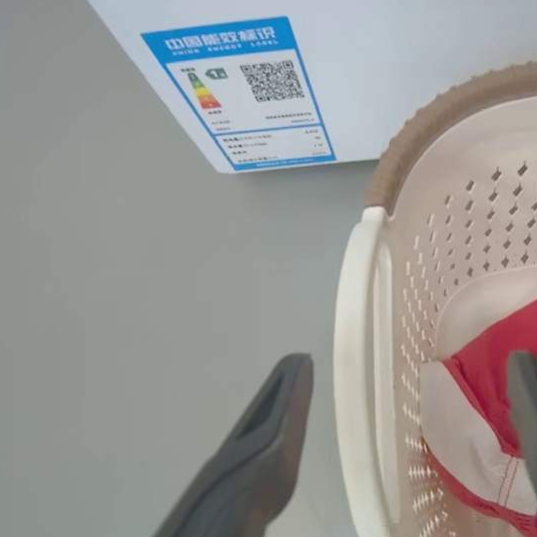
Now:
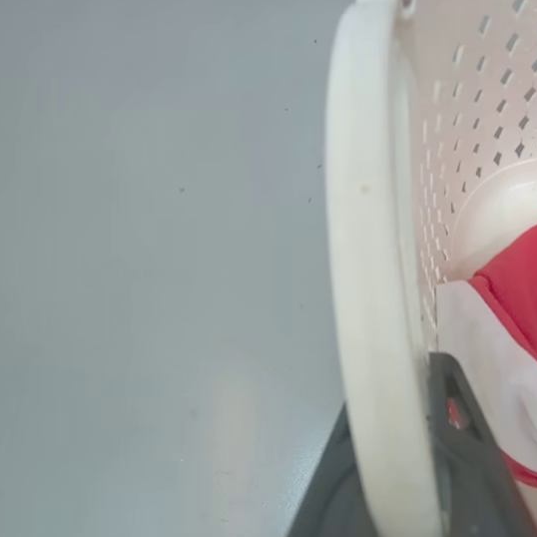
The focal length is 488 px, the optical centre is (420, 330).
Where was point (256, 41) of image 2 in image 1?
[300, 319]
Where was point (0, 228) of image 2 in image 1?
out of view
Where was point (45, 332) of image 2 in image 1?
out of view
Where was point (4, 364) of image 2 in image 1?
out of view
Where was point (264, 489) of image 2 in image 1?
out of view
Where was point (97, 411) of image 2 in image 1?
out of view
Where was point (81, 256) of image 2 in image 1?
out of view
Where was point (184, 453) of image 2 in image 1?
out of view
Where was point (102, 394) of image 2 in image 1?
out of view
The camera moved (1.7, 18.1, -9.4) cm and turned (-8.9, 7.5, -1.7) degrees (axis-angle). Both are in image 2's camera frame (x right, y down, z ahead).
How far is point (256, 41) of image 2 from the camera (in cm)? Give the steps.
Same point in image 1: (300, 319)
Lens distortion: small
Corrected for the turn = (300, 319) rotated by (8.9, -7.5, 1.7) degrees = (228, 235)
Disparity in y = 235 - 41 = 194 px
Pixels from centre = 235 - 330 = -95 px
Depth = (focal length * move down - pixels from centre * move ahead) / disparity = (488 * 18.1 - (-95) * (-9.4)) / 194 = (8832.8 - 893) / 194 = 7939.8 / 194 = 40.9 cm
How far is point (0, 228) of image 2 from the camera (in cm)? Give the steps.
Same point in image 1: out of view, so can't triangulate
Depth ~ 36.9 cm
